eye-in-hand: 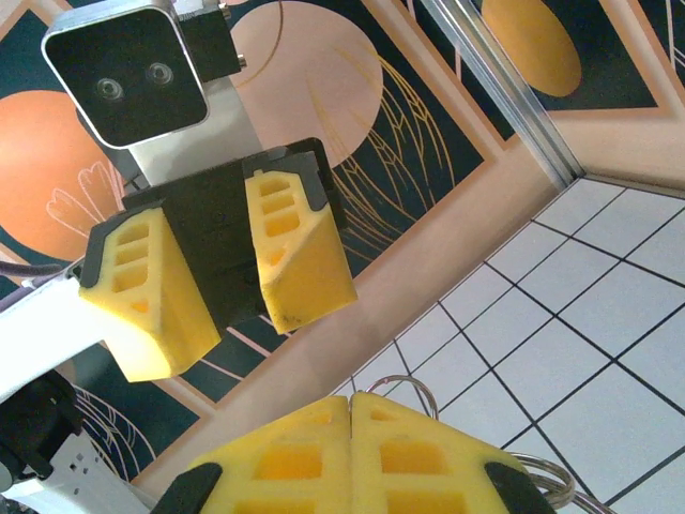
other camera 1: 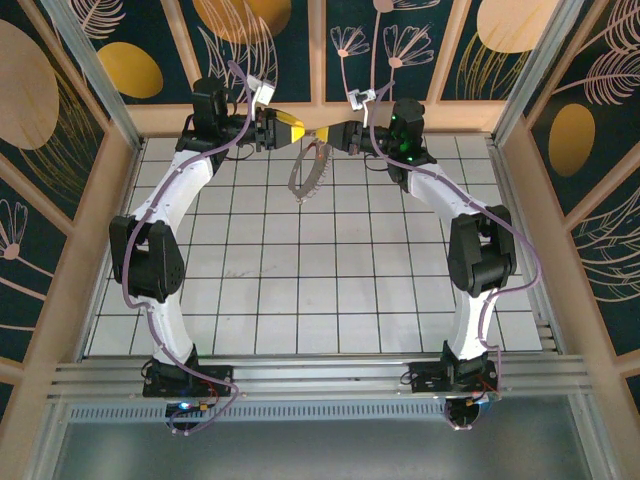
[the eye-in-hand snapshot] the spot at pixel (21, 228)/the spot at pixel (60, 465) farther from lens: spot at pixel (21, 228)
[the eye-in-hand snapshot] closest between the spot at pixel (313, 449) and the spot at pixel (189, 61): spot at pixel (313, 449)
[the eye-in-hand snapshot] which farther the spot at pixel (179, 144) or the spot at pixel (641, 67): spot at pixel (641, 67)
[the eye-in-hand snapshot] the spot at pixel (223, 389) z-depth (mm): 794
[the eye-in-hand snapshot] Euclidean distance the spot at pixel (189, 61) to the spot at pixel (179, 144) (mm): 43
